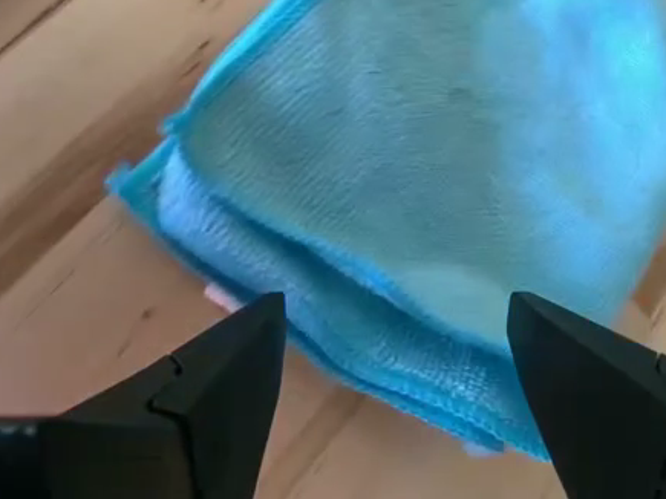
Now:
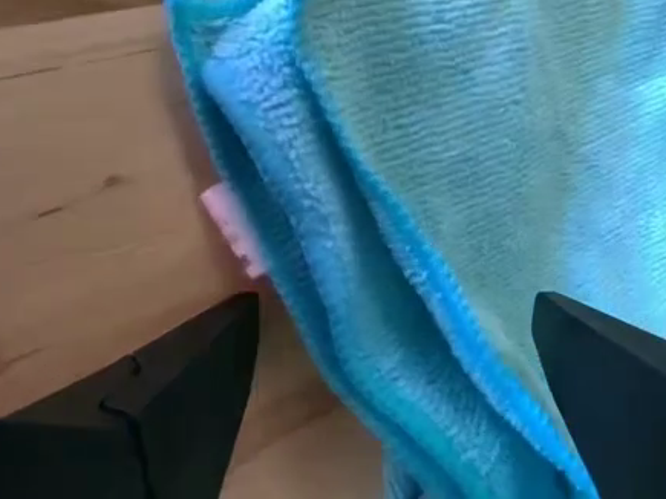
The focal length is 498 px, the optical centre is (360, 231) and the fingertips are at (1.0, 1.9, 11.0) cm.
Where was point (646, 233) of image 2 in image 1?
[591, 122]
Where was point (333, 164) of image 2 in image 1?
[267, 241]
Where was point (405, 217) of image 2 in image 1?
[333, 250]
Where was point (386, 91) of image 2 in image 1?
[285, 163]
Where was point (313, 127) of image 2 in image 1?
[241, 225]
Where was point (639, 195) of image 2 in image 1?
[568, 94]
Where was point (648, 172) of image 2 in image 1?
[571, 67]
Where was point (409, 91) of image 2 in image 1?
[303, 151]
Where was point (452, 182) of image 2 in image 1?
[374, 193]
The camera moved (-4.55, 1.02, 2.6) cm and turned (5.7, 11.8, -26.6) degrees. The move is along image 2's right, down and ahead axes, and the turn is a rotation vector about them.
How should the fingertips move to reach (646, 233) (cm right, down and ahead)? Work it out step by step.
In image 1: (591, 122)
Lens distortion: small
With the camera's turn undone = (591, 122) rotated by (-5.7, -11.8, 26.6) degrees = (489, 260)
Shift in x = 489 - 646 = -157 px
Pixels from centre = 489 - 360 = 129 px
Depth = (focal length · move right - pixels from centre · move ahead) / shift = (498 · (-4.55) - 129 · 2.6) / (-157) = (-2265.9 - 335.4) / (-157) = -2601.3 / (-157) = 16.6 cm
Right of the camera = (x - centre x) · depth / focal length = (646 - 360) · 16.6 / 498 = 9.5 cm
Down from the camera = (y - centre y) · depth / focal length = (233 - 231) · 16.6 / 498 = 0.1 cm
Offset = (right, down, depth) - fingertips = (9.5, 0.1, 16.6) - (1.0, 1.9, 11.0) = (8.5, -1.8, 5.6) cm
Between the fingers? no
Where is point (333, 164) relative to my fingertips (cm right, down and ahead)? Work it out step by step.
In image 1: (267, 241)
Lens distortion: small
With the camera's turn undone = (267, 241) rotated by (-5.7, -11.8, 26.6) degrees = (152, 221)
Shift in x = 152 - 333 = -181 px
Pixels from centre = 152 - 360 = -208 px
Depth = (focal length · move right - pixels from centre · move ahead) / shift = (498 · (-4.55) - (-208) · 2.6) / (-181) = (-2265.9 - (-540.8)) / (-181) = -1725.1 / (-181) = 9.5 cm
Right of the camera = (x - centre x) · depth / focal length = (333 - 360) · 9.5 / 498 = -0.5 cm
Down from the camera = (y - centre y) · depth / focal length = (164 - 231) · 9.5 / 498 = -1.3 cm
Offset = (right, down, depth) - fingertips = (-0.5, -1.3, 9.5) - (1.0, 1.9, 11.0) = (-1.5, -3.2, -1.5) cm
Between the fingers? no
